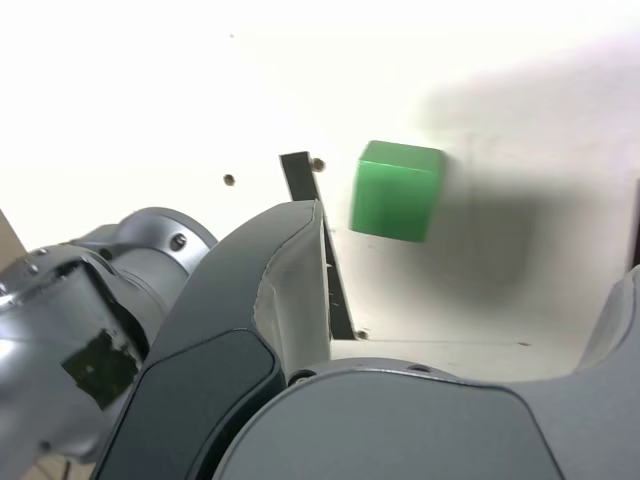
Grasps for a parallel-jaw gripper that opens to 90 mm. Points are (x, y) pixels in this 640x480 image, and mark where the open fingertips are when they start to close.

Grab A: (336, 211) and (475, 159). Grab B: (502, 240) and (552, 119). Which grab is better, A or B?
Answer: A

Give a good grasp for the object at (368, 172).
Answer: [[342, 175], [454, 190]]

